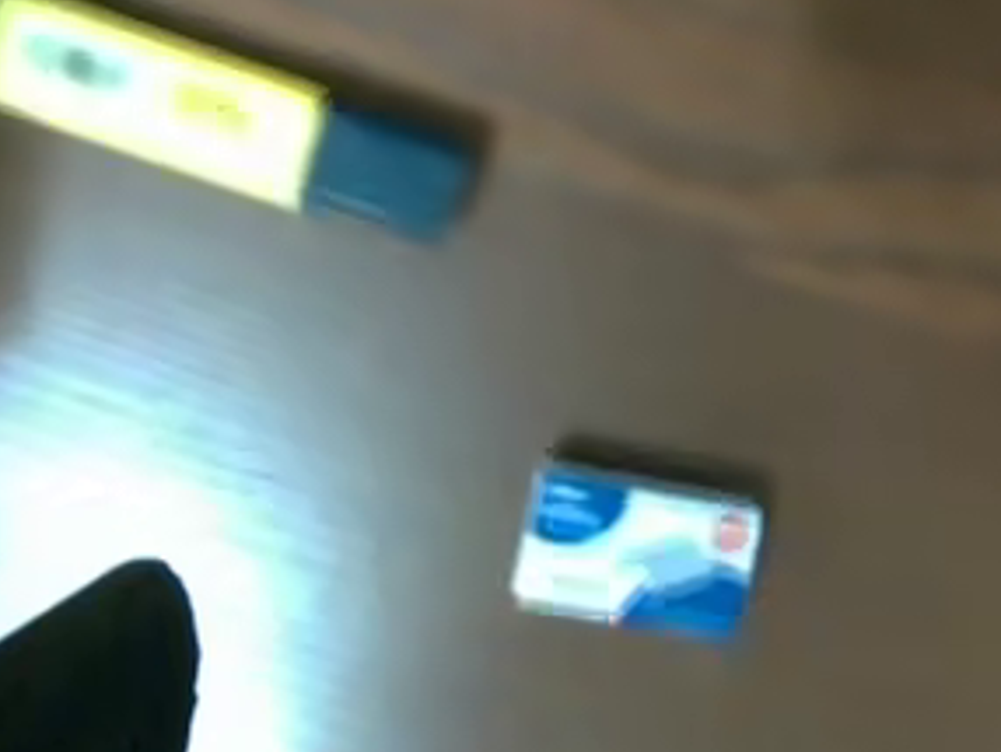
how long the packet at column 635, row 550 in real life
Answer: 5.3 cm
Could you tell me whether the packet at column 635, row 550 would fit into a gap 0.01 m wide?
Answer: no
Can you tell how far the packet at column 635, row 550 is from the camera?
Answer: 25.6 cm
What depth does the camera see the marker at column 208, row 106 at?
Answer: 24.4 cm
